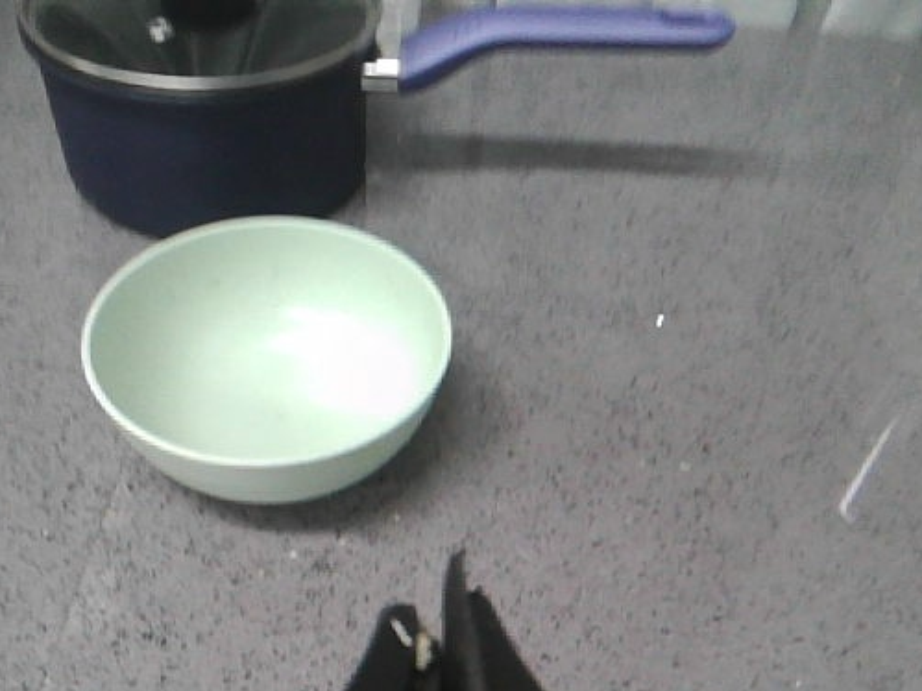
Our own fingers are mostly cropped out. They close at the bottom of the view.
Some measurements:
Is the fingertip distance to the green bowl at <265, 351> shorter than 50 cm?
yes
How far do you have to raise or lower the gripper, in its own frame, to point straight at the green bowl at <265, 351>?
down by 3.9 cm
